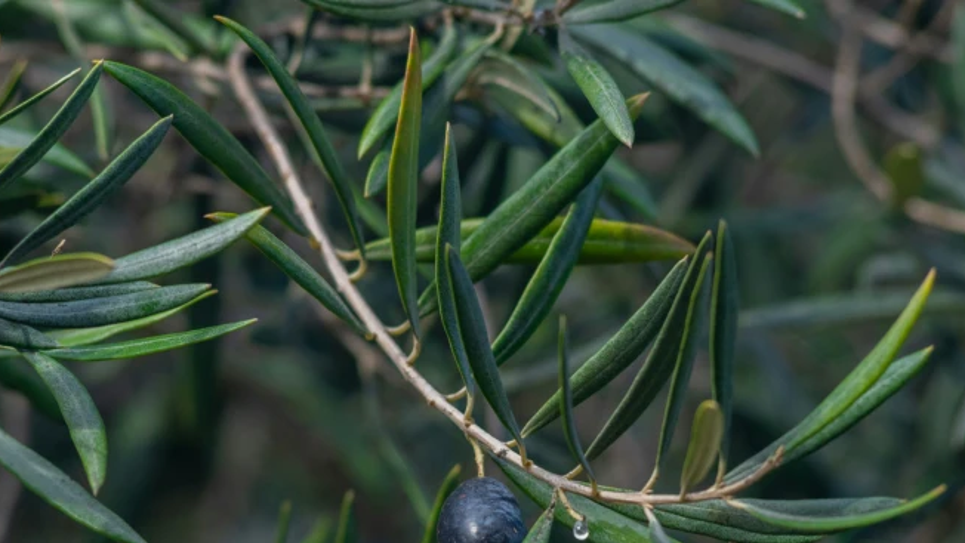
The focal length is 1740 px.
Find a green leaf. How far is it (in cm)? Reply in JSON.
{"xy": [407, 188], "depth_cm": 29.2}
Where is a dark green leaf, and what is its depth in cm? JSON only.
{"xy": [305, 123], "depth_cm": 31.7}
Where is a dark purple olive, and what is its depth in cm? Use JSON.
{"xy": [480, 531], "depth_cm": 29.1}
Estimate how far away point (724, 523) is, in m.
0.289
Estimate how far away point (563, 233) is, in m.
0.323
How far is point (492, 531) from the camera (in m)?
0.290
